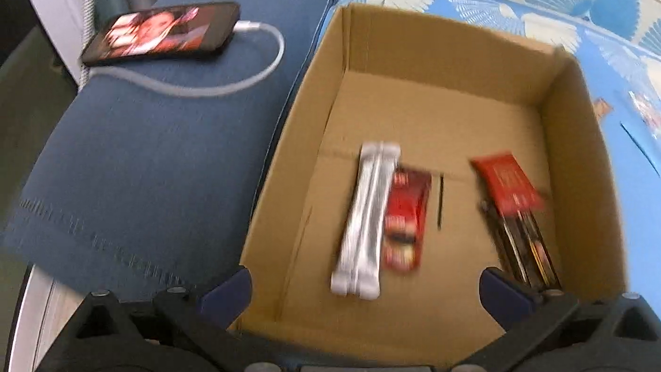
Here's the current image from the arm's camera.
<question>From where the camera stands, is the small red square pouch or the woven navy armrest closer? Tell me briefly.</question>
<answer>The woven navy armrest, it seems.</answer>
<question>Tell me how far it is between the cardboard box at [580, 171] and the small red square pouch at [507, 183]. No need to be exact. Tell me briefly.</question>
<answer>Looks like 80 mm.</answer>
<question>What is the distance between the camera and the phone? No need to be exact. Tell me briefly.</question>
<answer>Close to 257 mm.</answer>
<question>Planning a pinch grasp: is the glossy red packet narrower than the 20 mm finger gap? (Y/N)</question>
<answer>N</answer>
